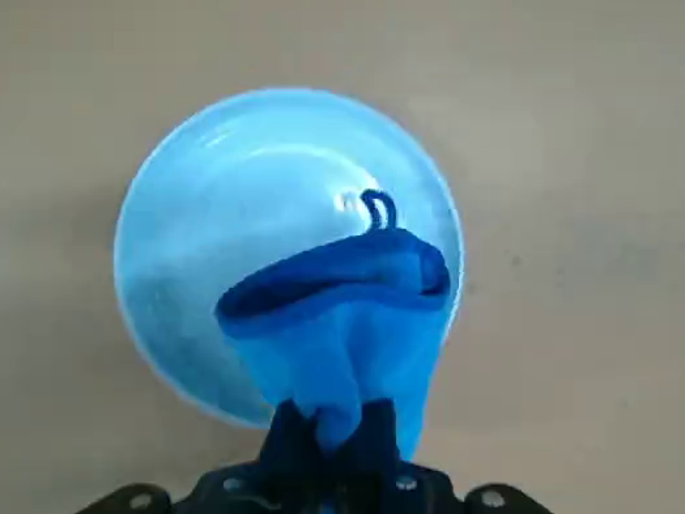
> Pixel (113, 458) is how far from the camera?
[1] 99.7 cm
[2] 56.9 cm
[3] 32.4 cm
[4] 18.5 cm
[3]
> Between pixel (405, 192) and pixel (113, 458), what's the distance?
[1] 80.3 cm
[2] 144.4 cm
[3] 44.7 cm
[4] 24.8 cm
[4]
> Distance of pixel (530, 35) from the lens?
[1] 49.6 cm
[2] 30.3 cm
[2]
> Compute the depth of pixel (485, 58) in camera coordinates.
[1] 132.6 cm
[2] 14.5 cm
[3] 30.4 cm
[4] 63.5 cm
[3]
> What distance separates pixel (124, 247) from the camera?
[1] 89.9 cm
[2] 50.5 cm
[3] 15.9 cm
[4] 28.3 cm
[4]
